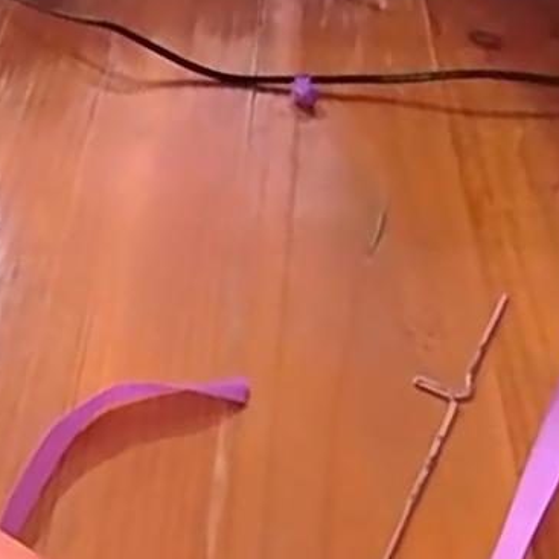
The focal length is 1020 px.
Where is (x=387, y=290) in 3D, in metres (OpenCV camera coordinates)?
(0.035, 0.003, 0.339)

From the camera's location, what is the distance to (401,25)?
0.472 metres

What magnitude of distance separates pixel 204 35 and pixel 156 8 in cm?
3.2

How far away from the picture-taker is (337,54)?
1.477 ft

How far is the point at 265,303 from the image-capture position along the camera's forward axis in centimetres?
32.9

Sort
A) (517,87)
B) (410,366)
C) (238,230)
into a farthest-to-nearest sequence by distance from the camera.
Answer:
(517,87)
(238,230)
(410,366)

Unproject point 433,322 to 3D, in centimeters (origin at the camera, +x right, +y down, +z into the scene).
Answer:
(4.9, 1.3, 33.2)

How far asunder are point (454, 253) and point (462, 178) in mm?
43

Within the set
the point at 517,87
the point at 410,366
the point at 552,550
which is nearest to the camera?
the point at 552,550

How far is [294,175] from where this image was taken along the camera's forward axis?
1.256 feet

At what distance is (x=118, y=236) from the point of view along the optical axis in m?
0.349

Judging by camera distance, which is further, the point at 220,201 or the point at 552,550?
the point at 220,201

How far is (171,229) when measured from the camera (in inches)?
13.96

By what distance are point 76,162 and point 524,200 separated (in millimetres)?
167

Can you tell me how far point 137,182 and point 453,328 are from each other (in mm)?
127

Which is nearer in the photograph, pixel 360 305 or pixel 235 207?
pixel 360 305

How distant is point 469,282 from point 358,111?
0.337 ft

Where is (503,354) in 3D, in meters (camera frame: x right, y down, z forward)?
(0.070, 0.023, 0.328)

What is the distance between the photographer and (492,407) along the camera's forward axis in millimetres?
312

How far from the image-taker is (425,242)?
1.188 feet

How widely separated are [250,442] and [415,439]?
4.7 cm

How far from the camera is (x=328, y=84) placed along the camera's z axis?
0.423 m

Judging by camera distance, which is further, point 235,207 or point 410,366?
point 235,207
